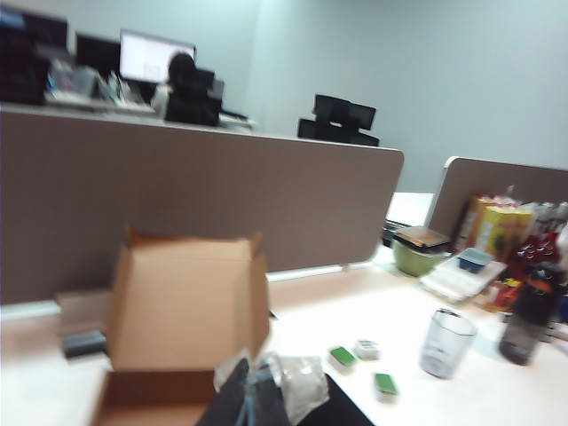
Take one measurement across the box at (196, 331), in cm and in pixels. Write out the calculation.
Physical size ~ 21.4 cm
Opposite edges: (106, 329), (266, 334)
Size in the image = sqrt((266 - 106)**2 + (334 - 329)**2) = 160 px
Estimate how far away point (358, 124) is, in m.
3.20
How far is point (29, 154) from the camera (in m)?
0.57
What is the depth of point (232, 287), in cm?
64.2
